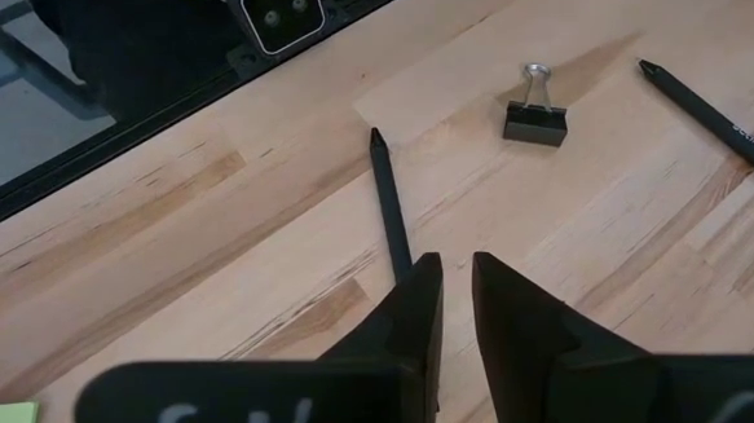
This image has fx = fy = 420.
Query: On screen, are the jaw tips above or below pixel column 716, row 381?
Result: In the image, the jaw tips are above pixel column 716, row 381.
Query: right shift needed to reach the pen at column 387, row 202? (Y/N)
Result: N
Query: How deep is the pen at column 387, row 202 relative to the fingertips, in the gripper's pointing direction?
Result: I'd say 10.6 cm.
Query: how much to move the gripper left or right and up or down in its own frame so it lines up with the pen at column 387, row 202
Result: You'd move 2.8 cm to the left and 2.4 cm down.
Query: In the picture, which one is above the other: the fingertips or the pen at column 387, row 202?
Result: In the picture, the pen at column 387, row 202 is above the fingertips.
